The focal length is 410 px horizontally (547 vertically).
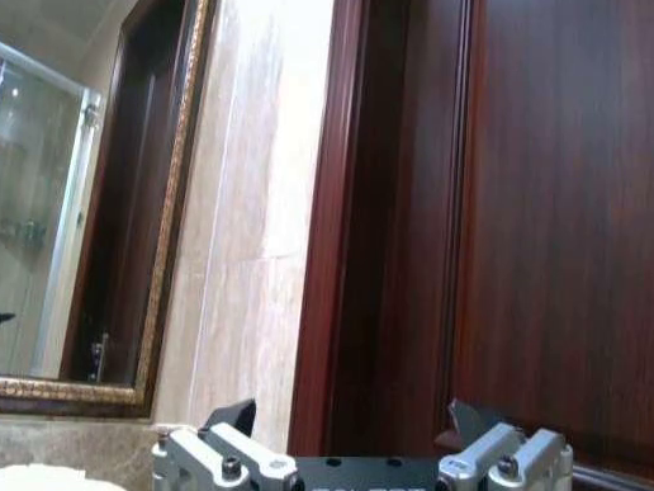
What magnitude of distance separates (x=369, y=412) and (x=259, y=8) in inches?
30.96

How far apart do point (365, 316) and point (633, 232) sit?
1.207 ft

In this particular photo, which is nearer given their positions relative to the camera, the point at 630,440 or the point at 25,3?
the point at 630,440

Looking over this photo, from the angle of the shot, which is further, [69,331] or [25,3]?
[25,3]

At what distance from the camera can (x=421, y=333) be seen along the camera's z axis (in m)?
0.631

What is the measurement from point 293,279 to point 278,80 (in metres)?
0.363

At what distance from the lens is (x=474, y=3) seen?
2.266ft

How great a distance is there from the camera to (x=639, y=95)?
483mm

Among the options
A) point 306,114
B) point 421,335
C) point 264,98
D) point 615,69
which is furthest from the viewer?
point 264,98

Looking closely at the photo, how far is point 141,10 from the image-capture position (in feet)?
5.543

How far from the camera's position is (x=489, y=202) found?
0.596 m

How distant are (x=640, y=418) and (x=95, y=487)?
2.311 ft

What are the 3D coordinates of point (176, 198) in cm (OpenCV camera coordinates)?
(-32.8, -7.6, 91.1)

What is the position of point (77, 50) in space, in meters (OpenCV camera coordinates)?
(-1.355, -0.795, 2.295)

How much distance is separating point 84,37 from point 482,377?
2436 millimetres

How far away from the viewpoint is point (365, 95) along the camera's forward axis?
28.01 inches

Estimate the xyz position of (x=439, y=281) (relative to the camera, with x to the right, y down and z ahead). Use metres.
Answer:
(0.173, 0.041, 0.629)

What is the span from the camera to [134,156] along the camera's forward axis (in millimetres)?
1781

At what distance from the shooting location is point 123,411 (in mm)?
811

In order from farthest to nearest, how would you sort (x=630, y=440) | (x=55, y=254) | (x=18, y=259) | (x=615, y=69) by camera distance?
1. (x=55, y=254)
2. (x=18, y=259)
3. (x=615, y=69)
4. (x=630, y=440)

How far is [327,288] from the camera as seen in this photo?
64.4 centimetres

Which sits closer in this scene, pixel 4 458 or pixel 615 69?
pixel 615 69

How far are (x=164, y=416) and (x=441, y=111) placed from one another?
725 mm
